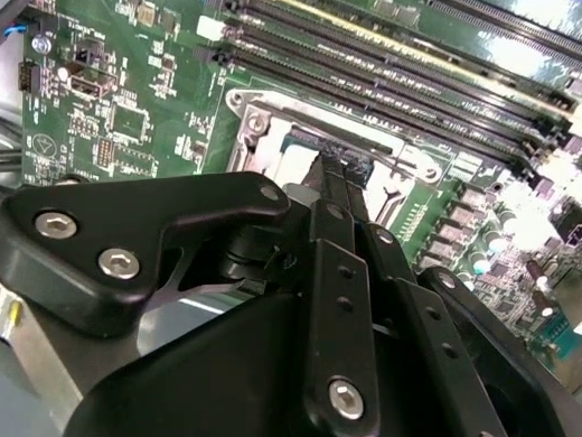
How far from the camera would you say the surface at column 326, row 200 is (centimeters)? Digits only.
12.7
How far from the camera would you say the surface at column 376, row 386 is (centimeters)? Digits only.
6.7
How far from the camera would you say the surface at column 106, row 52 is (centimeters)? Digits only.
19.2
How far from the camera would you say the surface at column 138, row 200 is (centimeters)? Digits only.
8.8
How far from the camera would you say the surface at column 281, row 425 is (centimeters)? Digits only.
6.3
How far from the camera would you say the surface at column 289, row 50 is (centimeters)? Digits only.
17.9
